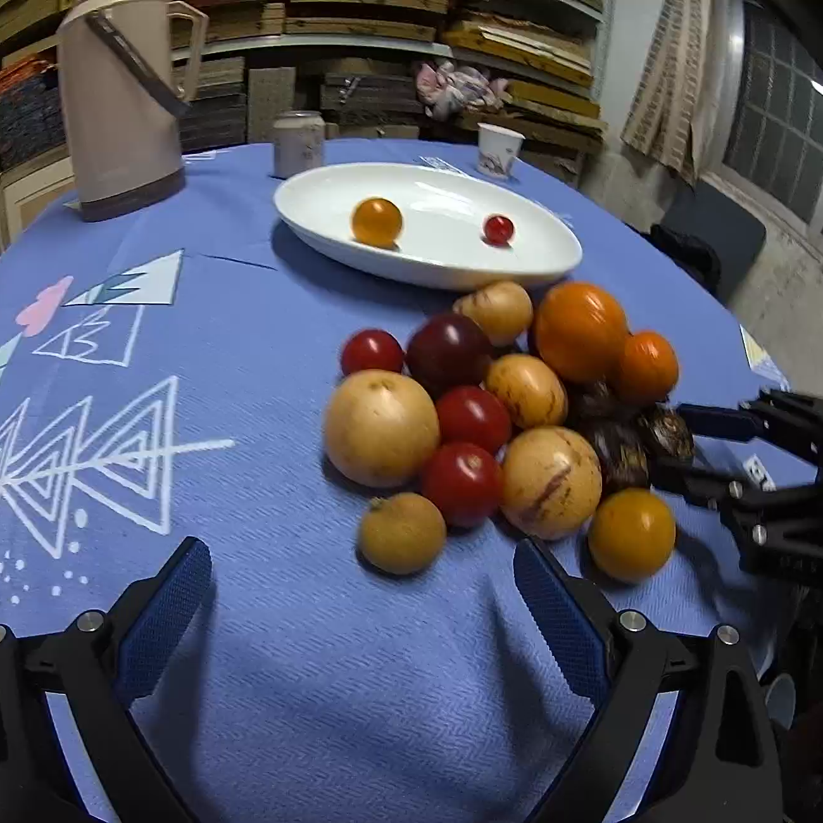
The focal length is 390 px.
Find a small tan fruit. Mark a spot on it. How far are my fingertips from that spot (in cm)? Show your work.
Where the fingertips would meet: pixel (362, 532), depth: about 13.1 cm
Small tan fruit: pixel (403, 533), depth: about 12.0 cm
Ahead = object depth - fingertip depth = 12.0 - 13.1 = -1.1 cm
Right of the fingertips: about 1.3 cm
Down from the fingertips: about -0.2 cm
Total distance = sqrt(ahead^2 + right^2 + down^2) = sqrt((-1.1)^2 + 1.3^2 + (-0.2)^2) = 1.7 cm
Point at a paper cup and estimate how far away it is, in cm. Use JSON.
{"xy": [497, 149], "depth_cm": 45.3}
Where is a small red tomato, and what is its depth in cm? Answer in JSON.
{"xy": [497, 228], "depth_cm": 28.1}
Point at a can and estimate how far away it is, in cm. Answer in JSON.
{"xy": [299, 143], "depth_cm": 36.4}
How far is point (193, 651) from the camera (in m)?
0.11
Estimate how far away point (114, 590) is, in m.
0.12
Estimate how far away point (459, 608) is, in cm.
12.5
